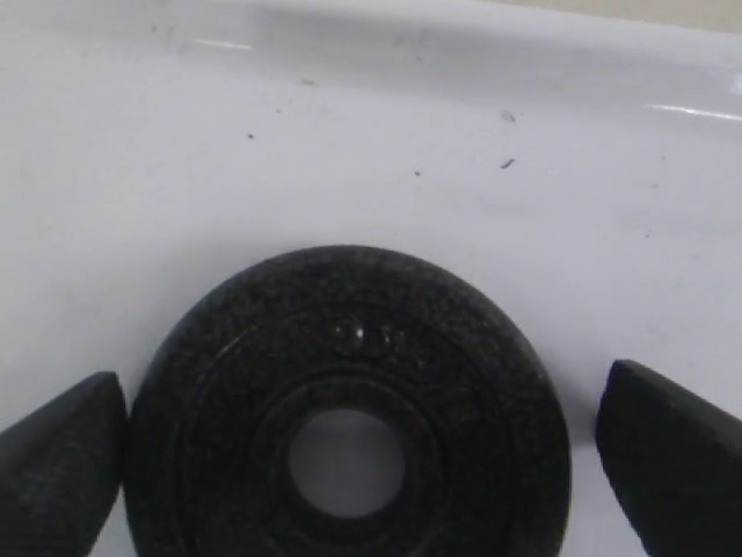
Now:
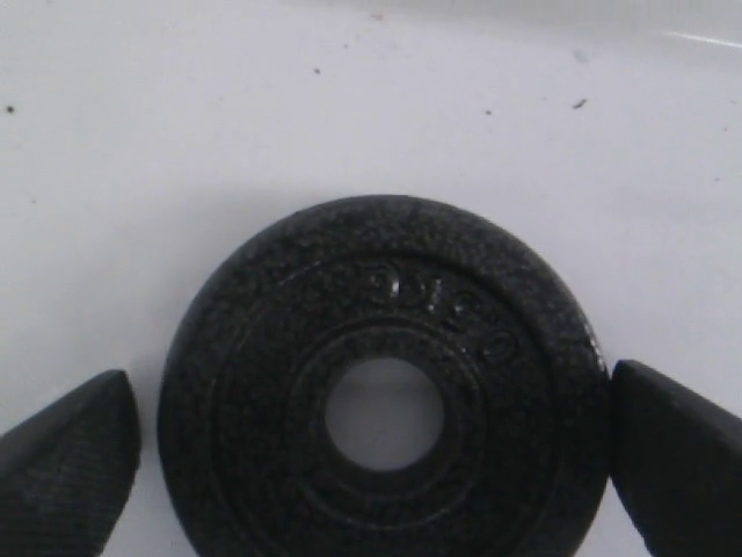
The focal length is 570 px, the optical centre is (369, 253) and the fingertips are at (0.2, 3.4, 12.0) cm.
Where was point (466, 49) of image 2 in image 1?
[395, 110]
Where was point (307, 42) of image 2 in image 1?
[243, 106]
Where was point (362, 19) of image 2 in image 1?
[294, 84]
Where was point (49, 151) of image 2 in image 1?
out of view
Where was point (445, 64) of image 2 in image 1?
[376, 125]
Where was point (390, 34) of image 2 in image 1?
[322, 97]
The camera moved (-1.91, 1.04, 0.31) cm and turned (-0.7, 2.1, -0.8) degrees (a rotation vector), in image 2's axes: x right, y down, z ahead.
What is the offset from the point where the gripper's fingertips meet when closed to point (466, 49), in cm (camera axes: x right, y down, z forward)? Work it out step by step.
In image 1: (395, 110)
Lens distortion: small
Without the rotation = (395, 110) rotated by (0.7, -2.1, 0.8) degrees = (376, 103)
Shift in x = 376 - 466 = -90 px
Pixels from centre = 376 - 369 = 7 px
Depth = (focal length * move right - pixels from centre * move ahead) / shift = (570 * (-1.91) - 7 * 0.31) / (-90) = (-1088.7 - 2.17) / (-90) = -1090.87 / (-90) = 12.1 cm
Right of the camera = (x - centre x) * depth / focal length = (466 - 369) * 12.1 / 570 = 2.1 cm
Down from the camera = (y - centre y) * depth / focal length = (49 - 253) * 12.1 / 570 = -4.3 cm
From the fingertips = (right, down, depth) - fingertips = (2.1, -4.3, 12.1) - (0.2, 3.4, 12.0) = (1.9, -7.7, 0.1) cm
Would the fingertips close on that exact spot? no
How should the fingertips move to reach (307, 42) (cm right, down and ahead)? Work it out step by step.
In image 1: (243, 106)
Lens distortion: small
Without the rotation = (243, 106) rotated by (0.7, -2.1, 0.8) degrees = (223, 95)
Shift in x = 223 - 307 = -84 px
Pixels from centre = 223 - 369 = -146 px
Depth = (focal length * move right - pixels from centre * move ahead) / shift = (570 * (-1.91) - (-146) * 0.31) / (-84) = (-1088.7 - (-45.26)) / (-84) = -1043.44 / (-84) = 12.4 cm
Right of the camera = (x - centre x) * depth / focal length = (307 - 369) * 12.4 / 570 = -1.3 cm
Down from the camera = (y - centre y) * depth / focal length = (42 - 253) * 12.4 / 570 = -4.6 cm
From the fingertips = (right, down, depth) - fingertips = (-1.3, -4.6, 12.4) - (0.2, 3.4, 12.0) = (-1.5, -8.0, 0.4) cm
Would the fingertips close on that exact spot? no
